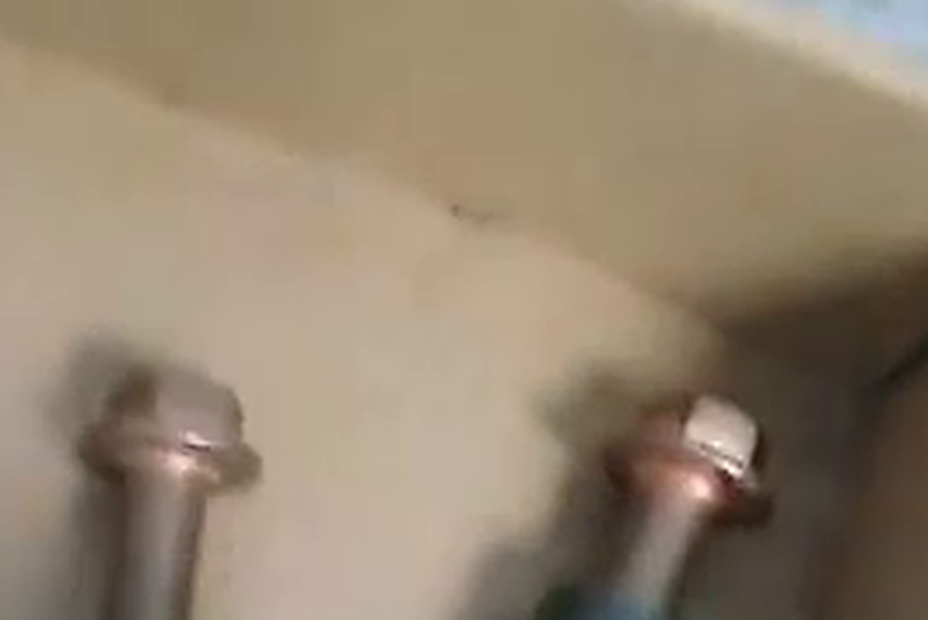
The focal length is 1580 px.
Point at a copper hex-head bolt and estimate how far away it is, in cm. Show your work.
Position in the image: (695, 460)
Edges: (633, 503), (769, 499)
Apparent size = sqrt((769 - 633)**2 + (503 - 499)**2) = 136 px
Real size ~ 1.6 cm
Distance from the camera = focal length * real size / apparent size = 1580 * 1.6 / 136 = 18.6 cm
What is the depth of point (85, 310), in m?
0.193
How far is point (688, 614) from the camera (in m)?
0.187
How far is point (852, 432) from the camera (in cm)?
19.5
